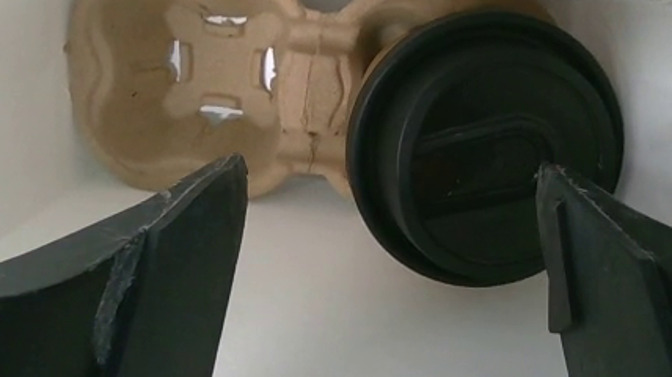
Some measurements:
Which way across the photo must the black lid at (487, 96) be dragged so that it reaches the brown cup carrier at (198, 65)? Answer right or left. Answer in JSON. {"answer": "left"}
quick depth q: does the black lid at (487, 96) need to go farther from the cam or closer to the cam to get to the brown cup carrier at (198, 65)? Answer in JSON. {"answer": "farther"}
